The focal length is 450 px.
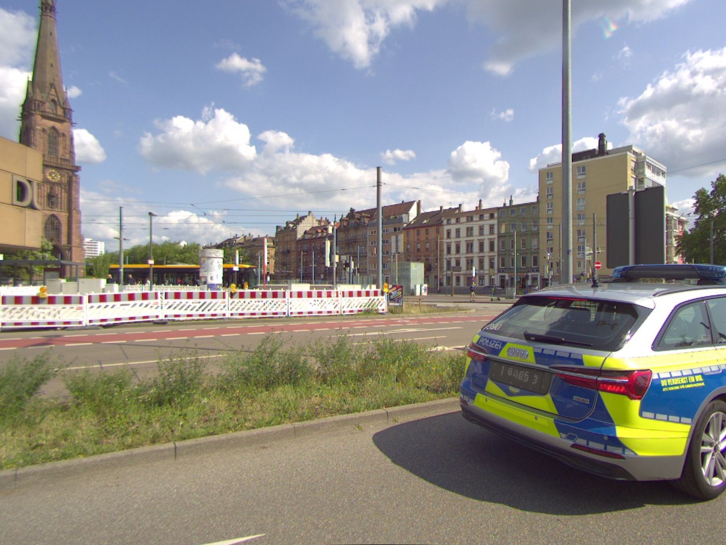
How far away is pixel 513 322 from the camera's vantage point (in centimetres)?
373

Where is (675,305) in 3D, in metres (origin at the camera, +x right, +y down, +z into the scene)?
(2.34, 0.24, 3.23)

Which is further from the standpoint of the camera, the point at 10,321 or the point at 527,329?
the point at 10,321

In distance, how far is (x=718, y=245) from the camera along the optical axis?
68.1m

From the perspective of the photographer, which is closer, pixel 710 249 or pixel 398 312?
pixel 398 312

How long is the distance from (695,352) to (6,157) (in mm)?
26727

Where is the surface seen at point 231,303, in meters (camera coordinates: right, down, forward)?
(-6.77, 1.53, 23.40)

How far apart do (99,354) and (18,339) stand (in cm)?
335

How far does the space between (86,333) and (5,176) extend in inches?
559

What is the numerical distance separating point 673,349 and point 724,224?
83.4 m

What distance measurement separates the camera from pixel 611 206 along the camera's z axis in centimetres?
955

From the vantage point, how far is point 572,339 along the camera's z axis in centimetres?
340

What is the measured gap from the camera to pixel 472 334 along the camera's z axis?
385 cm

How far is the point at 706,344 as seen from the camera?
323 centimetres

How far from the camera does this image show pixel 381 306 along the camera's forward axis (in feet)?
62.7

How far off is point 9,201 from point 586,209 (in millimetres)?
78744

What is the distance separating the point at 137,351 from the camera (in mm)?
9270

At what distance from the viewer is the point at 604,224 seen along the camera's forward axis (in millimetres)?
9719

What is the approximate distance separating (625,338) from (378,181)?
67.9 feet

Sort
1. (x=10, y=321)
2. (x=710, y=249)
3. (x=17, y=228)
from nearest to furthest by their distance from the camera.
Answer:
(x=10, y=321) < (x=17, y=228) < (x=710, y=249)

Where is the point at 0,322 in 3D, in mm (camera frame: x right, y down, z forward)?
(-10632, 1403, 13682)

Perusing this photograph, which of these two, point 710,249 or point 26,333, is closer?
point 26,333

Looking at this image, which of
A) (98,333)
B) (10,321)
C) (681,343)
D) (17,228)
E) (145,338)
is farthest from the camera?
(17,228)
